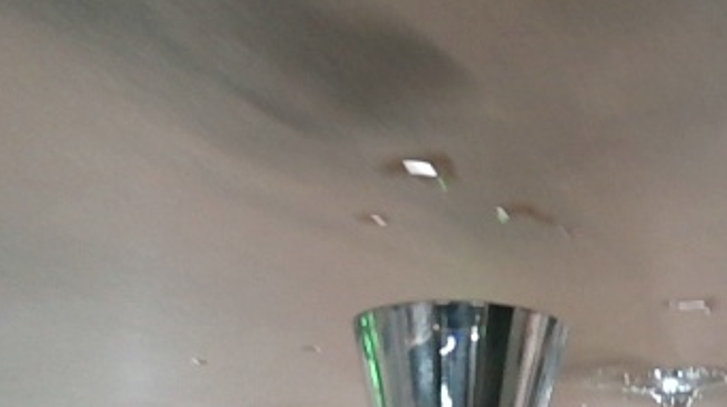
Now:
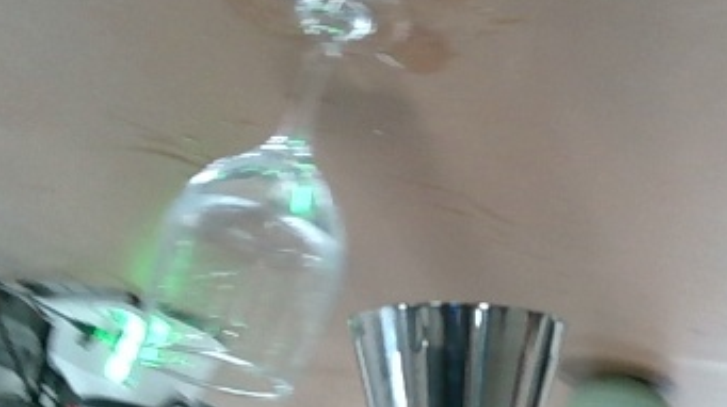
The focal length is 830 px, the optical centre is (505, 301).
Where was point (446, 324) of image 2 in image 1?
moved
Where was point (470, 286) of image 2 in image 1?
out of view
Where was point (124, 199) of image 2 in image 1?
out of view
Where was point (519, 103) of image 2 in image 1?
out of view
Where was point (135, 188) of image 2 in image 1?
out of view
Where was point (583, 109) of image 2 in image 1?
out of view
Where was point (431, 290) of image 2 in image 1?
out of view
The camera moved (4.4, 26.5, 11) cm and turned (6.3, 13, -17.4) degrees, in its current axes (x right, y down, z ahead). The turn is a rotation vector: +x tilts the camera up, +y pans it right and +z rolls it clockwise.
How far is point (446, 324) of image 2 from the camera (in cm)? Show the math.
Same point in image 1: it moved, so can't triangulate
Estimated depth ≈ 14.4 cm
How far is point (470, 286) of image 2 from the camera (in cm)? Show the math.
Same point in image 1: out of view, so can't triangulate
Estimated depth ≈ 72.6 cm
